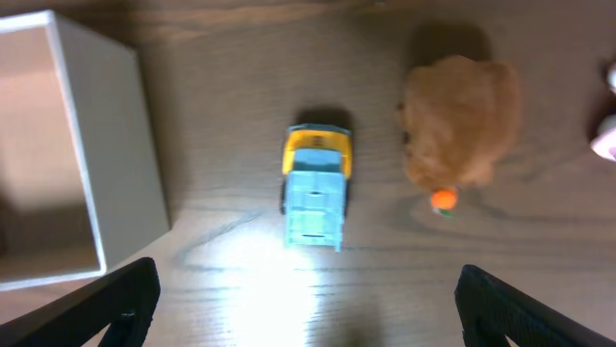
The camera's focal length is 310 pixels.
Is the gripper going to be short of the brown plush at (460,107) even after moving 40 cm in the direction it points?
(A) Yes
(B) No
(B) No
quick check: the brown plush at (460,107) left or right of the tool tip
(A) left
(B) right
(B) right
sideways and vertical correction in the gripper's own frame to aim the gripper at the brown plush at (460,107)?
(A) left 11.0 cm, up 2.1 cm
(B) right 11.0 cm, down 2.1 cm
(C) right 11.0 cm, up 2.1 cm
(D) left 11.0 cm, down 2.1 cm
(C) right 11.0 cm, up 2.1 cm
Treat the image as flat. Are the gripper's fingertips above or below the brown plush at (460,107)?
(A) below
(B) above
(A) below
